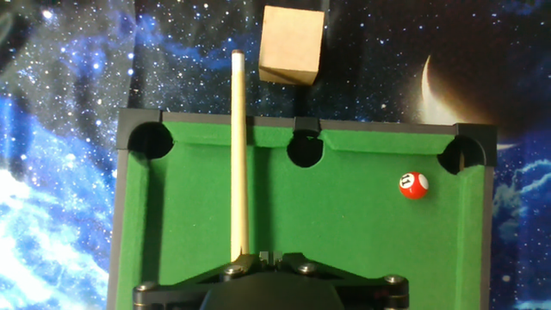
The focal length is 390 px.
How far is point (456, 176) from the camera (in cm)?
37.3
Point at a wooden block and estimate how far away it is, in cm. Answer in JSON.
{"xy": [291, 25], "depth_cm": 37.5}
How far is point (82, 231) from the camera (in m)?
0.421
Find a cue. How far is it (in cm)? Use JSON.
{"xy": [239, 199], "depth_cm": 34.3}
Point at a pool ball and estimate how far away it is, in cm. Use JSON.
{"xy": [414, 183], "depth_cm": 35.0}
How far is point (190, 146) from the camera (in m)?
0.373
